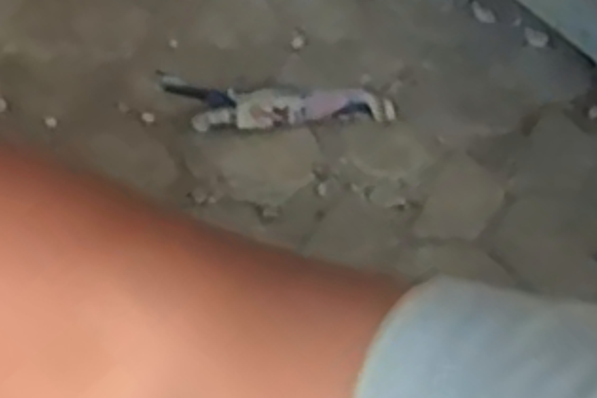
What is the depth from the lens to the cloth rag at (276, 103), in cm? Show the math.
Edge pixels: (166, 92), (394, 106)
Physical size parallel to the image plane ≈ 34.8 cm
Size in pixels = √((394 − 166)² + (106 − 92)²) = 228 px
Focal length ≈ 1100 px
Distance from the camera = focal length × physical size / size in pixels = 1100 × 34.8 / 228 = 167.9 cm
